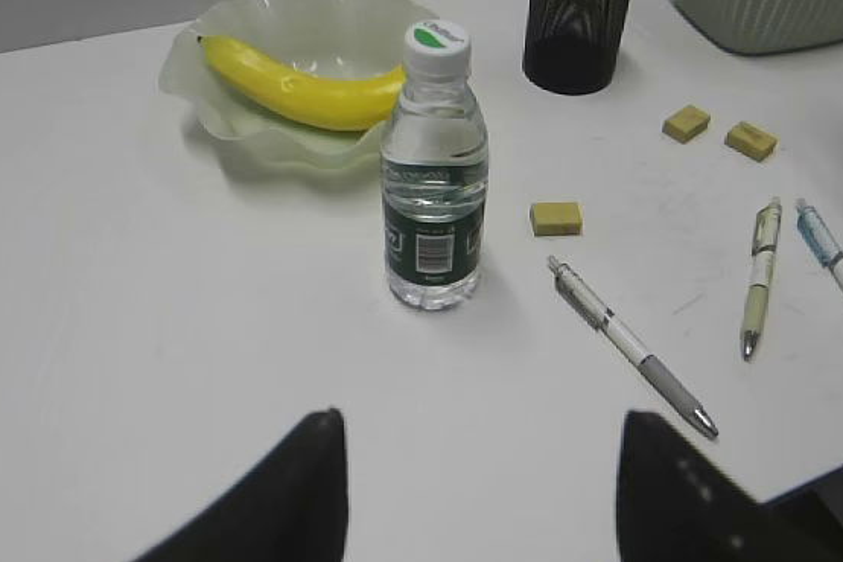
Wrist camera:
Q: If the beige pen at (770, 215) were packed so it is in the same image column as the bottle at (435, 137), would that mean pushing it left?
A: yes
Q: Along the image's horizontal, which way should someone push the beige pen at (770, 215) to move it toward the olive-yellow eraser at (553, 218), left or right?
A: left
Q: Treated as a south-up map, would the bottle at (435, 137) lie to the north of the grey-white pen at (571, 287)?
A: no
Q: If the hand sits mid-frame, which side of it, left or right, has more room to spare because of the olive-yellow eraser?
A: left
